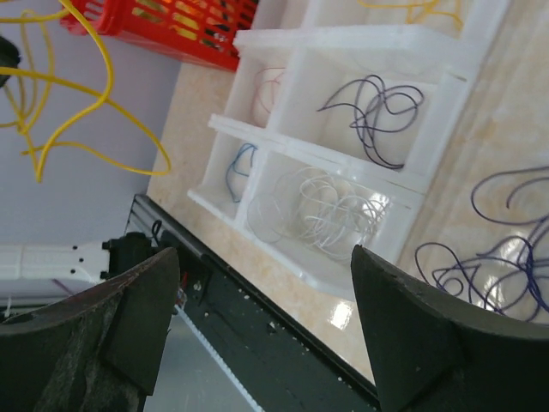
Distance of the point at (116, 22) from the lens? 40.0 cm
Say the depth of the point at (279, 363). 44.5 cm
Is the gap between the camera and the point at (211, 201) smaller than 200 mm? no
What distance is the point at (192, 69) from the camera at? 73.0 cm
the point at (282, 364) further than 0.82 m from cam no
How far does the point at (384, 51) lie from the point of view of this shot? 30.9 cm
